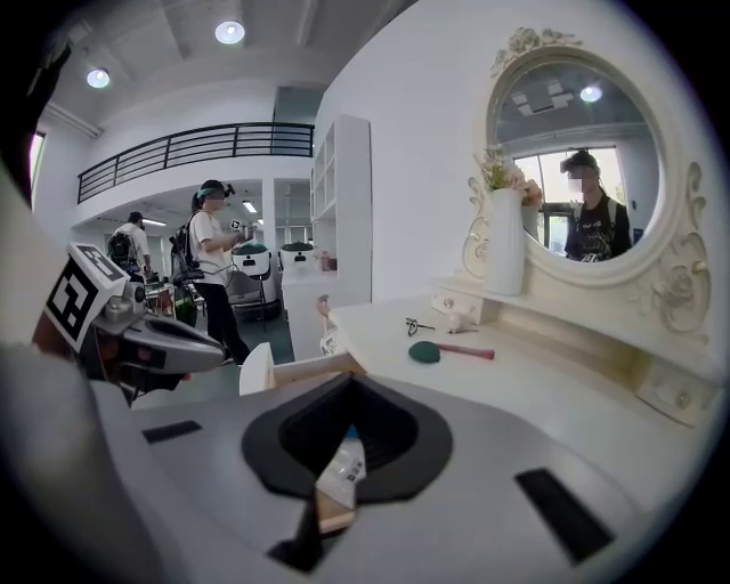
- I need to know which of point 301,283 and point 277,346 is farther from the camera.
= point 277,346
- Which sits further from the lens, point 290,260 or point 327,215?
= point 290,260
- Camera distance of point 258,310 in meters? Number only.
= 2.28
